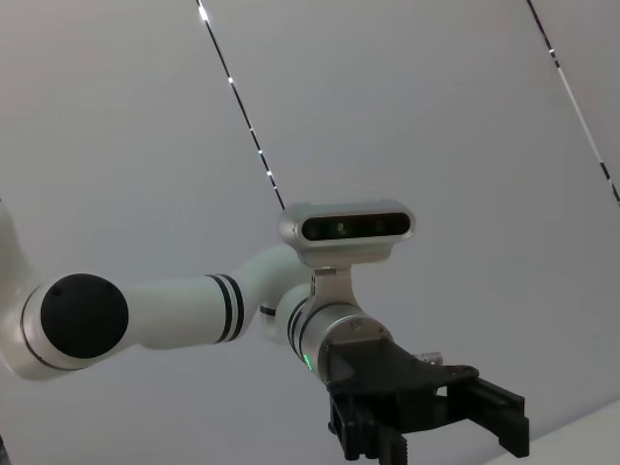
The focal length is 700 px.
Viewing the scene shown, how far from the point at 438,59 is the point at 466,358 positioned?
0.381 meters

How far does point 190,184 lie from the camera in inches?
34.11

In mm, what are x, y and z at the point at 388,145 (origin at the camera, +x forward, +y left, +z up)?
(893, -99, 110)

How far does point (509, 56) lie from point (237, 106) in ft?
1.160

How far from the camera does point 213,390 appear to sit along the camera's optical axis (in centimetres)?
85.8

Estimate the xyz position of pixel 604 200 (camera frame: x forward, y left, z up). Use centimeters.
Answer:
(90.4, -37.3, 4.1)

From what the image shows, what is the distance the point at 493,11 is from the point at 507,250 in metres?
0.308

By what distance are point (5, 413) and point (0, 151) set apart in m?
0.310

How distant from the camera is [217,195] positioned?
0.867 metres

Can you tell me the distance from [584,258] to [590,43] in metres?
0.264

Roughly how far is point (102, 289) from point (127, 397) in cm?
42.5

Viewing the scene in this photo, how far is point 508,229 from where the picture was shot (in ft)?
2.944

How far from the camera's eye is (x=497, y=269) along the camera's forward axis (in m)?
0.892

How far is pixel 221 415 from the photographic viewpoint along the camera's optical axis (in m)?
0.855

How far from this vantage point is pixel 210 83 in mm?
879

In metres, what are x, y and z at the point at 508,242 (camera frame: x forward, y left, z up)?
(0.896, -0.251, -0.013)

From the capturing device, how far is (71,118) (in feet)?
2.834

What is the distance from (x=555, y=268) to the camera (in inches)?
35.32
